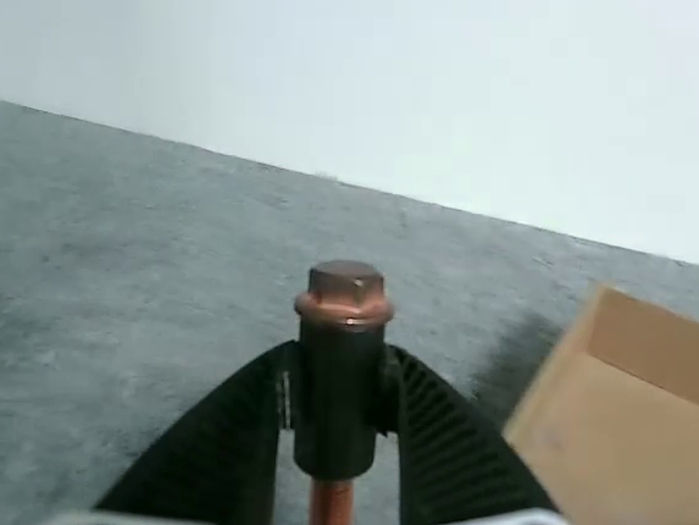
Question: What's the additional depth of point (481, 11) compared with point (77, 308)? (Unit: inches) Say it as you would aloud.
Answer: Three inches.

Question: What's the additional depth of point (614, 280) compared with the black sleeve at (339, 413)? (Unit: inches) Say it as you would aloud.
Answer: Eleven inches.

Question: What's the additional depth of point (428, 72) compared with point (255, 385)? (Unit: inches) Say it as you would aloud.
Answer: Thirteen inches.

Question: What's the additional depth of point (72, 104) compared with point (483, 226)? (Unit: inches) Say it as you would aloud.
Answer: Four inches.

